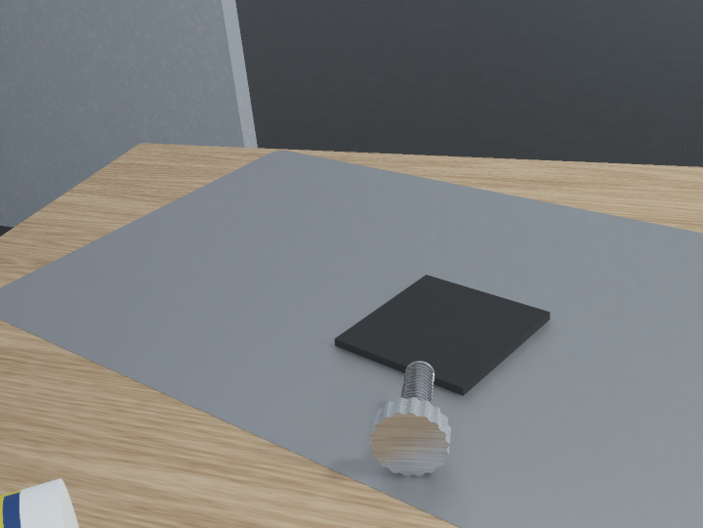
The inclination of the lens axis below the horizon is 27°.
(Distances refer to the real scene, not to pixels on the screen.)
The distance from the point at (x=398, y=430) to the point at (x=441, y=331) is 125 mm.
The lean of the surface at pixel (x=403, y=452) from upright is 0°.
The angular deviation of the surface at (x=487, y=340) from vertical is 90°.
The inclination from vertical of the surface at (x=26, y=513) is 84°.
